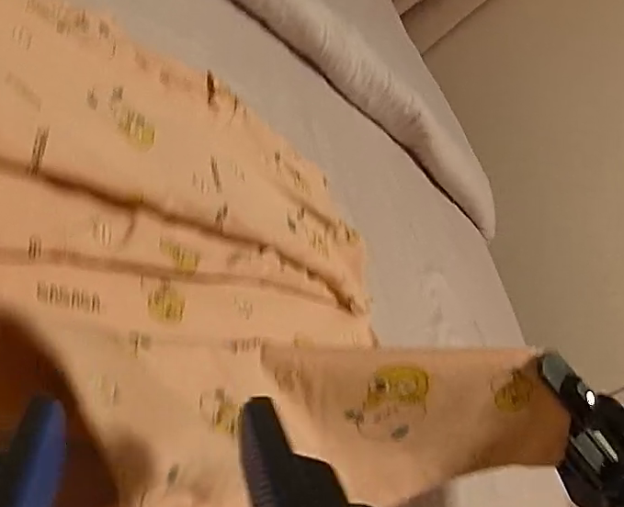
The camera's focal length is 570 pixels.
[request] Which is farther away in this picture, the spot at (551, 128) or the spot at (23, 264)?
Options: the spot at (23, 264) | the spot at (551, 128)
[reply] the spot at (551, 128)
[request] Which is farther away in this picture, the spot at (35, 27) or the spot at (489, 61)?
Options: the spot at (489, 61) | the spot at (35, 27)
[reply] the spot at (489, 61)
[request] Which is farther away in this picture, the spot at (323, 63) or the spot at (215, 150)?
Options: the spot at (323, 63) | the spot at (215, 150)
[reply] the spot at (323, 63)
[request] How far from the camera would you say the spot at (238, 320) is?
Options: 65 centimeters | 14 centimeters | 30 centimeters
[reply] 30 centimeters
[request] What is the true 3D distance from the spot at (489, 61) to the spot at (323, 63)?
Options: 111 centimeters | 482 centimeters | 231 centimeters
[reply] 111 centimeters
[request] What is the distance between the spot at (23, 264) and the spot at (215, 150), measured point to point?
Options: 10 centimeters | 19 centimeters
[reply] 19 centimeters
